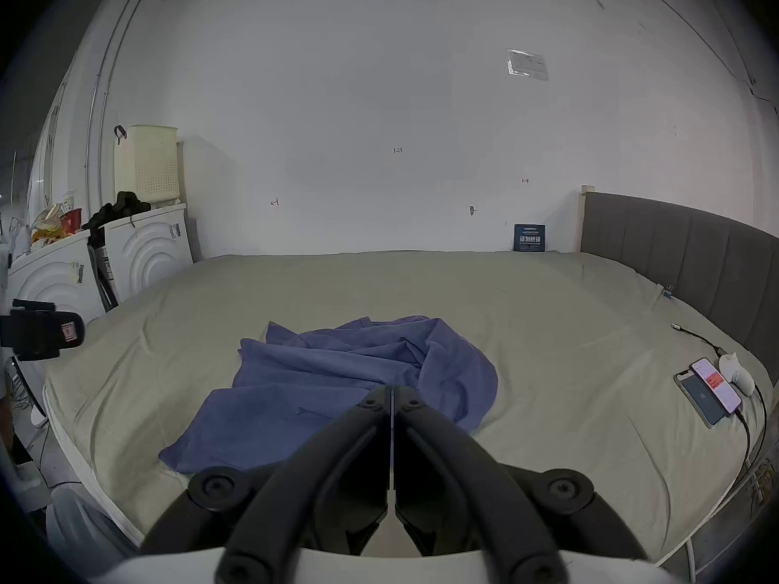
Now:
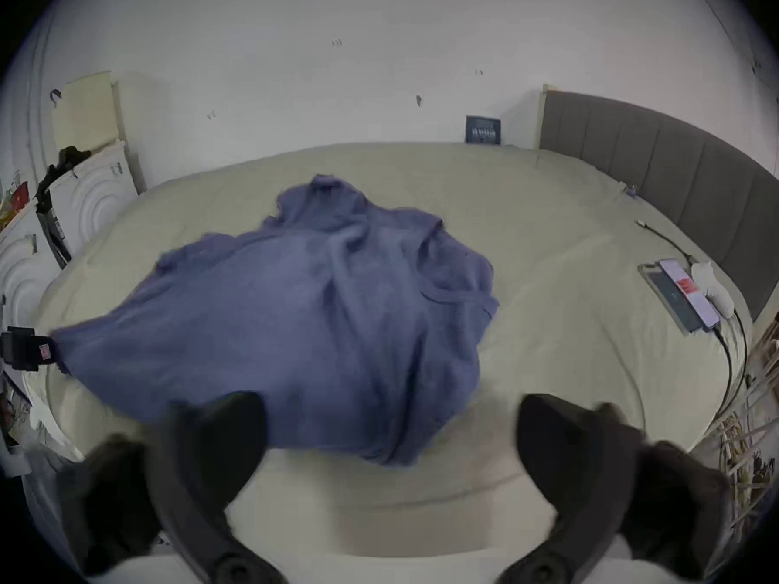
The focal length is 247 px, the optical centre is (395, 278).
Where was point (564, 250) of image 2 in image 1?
[614, 376]
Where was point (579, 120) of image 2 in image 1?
[615, 220]
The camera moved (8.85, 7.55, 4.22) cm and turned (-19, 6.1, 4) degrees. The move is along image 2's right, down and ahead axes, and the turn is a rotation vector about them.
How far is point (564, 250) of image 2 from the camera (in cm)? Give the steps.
In image 1: (614, 376)
Lens distortion: too large to triangulate
Depth by eye ≈ 32.4 cm
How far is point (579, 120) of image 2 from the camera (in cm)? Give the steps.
In image 1: (615, 220)
Lens distortion: too large to triangulate
Depth by eye ≈ 67.8 cm
